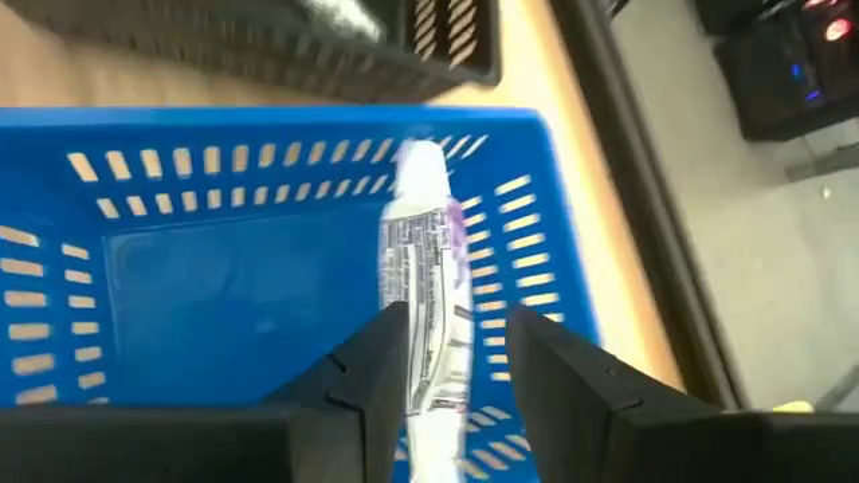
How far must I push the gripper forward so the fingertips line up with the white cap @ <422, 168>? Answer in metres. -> 0.030
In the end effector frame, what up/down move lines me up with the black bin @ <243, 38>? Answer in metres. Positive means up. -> 0.068
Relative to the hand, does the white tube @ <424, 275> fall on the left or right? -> left
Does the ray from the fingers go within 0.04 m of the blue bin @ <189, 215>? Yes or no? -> No.
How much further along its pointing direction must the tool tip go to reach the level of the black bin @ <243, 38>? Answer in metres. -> 0.049
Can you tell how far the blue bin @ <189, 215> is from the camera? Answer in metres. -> 0.136
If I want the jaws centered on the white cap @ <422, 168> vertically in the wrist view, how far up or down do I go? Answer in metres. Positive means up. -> 0.032
